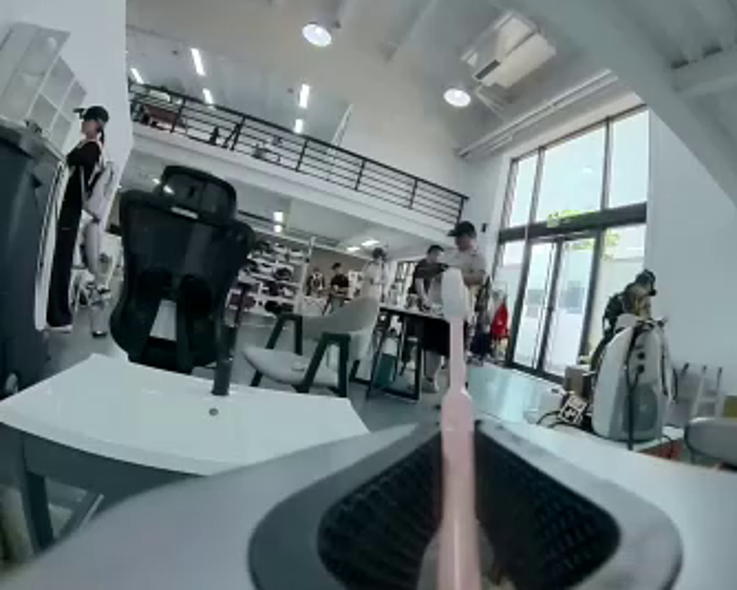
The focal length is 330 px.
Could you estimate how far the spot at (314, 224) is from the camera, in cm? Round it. It's roughly 710 cm from the lens.
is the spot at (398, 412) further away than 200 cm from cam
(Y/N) Y
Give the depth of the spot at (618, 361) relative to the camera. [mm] 899 mm or so.
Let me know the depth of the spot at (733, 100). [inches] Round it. Its depth is about 45 in.
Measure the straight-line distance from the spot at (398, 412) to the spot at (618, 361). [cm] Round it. I'd say 174 cm.
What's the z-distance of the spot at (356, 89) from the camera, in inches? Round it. Depth: 243 in.
